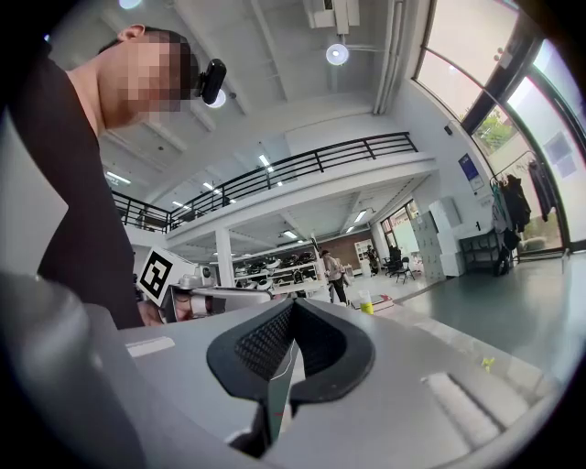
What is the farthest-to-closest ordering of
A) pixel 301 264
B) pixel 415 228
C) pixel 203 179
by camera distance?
1. pixel 203 179
2. pixel 415 228
3. pixel 301 264

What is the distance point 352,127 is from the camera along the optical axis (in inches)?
124.25

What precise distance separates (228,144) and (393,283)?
7.164 m

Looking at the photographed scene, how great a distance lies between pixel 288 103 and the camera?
3538 mm

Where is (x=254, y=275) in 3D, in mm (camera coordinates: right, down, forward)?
(-858, 936, 2764)

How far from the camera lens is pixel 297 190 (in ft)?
9.030

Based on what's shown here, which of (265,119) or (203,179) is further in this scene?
(203,179)

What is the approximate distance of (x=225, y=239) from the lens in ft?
10.104

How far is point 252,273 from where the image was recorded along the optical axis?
287.8 centimetres

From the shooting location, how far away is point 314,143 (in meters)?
3.337

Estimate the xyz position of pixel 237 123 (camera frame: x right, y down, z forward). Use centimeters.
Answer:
(-198.9, -374.0, 387.8)

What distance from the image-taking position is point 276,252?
2.814m

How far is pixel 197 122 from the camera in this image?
3502 mm

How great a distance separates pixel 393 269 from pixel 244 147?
6997 millimetres

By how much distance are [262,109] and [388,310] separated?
578.5cm

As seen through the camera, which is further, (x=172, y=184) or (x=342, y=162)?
(x=172, y=184)

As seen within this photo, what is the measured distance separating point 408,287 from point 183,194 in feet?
33.876

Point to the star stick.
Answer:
(485, 363)
